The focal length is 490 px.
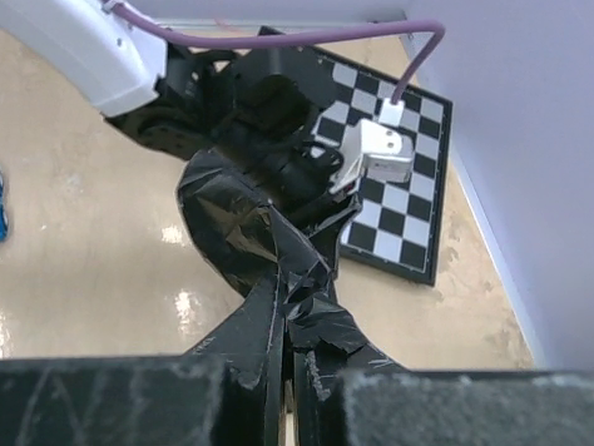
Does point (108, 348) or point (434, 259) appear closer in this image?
point (108, 348)

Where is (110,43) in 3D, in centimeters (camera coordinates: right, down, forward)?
(-11.7, -11.3, 30.5)

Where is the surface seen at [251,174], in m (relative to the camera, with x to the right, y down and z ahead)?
(-0.040, -0.042, 0.430)

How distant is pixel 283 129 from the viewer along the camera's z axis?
40.0 centimetres

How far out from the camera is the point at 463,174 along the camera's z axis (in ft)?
2.415

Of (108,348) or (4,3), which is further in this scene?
(108,348)

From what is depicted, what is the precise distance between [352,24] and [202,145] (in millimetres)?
562

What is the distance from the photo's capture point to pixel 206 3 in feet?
2.446

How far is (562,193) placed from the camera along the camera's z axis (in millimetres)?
612

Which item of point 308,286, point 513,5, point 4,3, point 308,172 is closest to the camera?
point 308,286

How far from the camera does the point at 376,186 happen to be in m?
0.654

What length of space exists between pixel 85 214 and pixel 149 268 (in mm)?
96

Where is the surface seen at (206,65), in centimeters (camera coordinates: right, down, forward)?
(-7.3, -12.5, 39.0)

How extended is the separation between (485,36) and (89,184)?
0.571 m

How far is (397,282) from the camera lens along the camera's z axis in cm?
62.7

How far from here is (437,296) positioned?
0.635 meters

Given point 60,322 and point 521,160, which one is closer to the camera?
point 60,322

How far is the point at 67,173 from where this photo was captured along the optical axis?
1.859ft

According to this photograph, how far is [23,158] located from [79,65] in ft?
0.992

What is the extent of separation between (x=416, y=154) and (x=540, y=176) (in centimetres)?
16.3

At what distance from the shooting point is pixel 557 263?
0.630 metres

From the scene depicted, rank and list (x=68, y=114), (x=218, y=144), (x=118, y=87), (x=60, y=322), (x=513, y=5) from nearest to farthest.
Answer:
(x=118, y=87) < (x=218, y=144) < (x=60, y=322) < (x=68, y=114) < (x=513, y=5)

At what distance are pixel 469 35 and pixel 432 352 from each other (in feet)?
1.519
